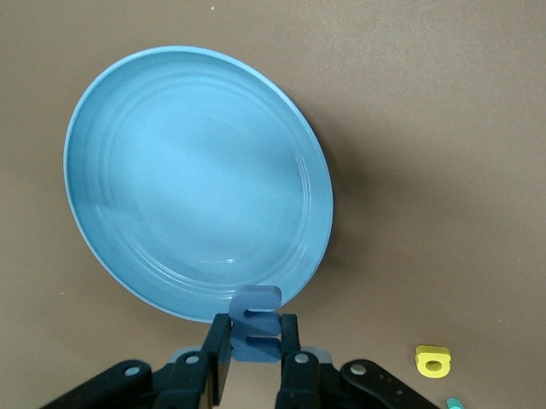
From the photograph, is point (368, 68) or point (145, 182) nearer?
point (368, 68)

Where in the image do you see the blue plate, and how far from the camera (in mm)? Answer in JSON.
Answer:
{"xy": [128, 111], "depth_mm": 234}

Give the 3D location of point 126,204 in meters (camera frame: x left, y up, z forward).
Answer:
(0.118, 0.003, 0.262)

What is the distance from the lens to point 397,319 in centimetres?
25.5

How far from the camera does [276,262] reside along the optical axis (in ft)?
0.815

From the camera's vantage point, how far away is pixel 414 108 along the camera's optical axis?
0.663ft

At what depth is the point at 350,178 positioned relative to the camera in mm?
225

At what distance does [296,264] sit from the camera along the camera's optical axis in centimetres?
23.8

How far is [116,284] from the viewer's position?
30.3 cm

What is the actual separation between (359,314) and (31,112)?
305mm

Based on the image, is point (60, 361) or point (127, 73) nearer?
point (127, 73)

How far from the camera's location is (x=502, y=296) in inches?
9.10

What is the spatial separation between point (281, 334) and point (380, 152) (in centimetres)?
13.5

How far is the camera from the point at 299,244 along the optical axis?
0.781 ft

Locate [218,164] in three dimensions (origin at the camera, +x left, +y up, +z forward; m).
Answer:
(0.041, 0.032, 0.237)

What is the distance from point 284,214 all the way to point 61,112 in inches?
7.45

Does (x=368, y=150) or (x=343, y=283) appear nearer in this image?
(x=368, y=150)

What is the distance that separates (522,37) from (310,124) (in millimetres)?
124
